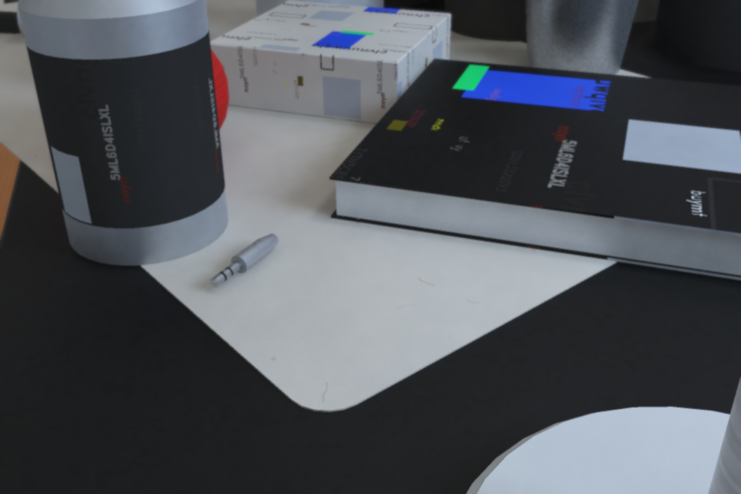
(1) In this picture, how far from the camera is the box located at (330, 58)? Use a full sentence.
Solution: Along the camera's viewing axis, the box located at (330, 58) is 0.396 m out.
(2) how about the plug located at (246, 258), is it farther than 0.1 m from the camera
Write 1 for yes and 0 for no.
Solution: 1
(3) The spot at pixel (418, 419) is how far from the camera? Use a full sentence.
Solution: The spot at pixel (418, 419) lies at roughly 0.218 m from the camera.
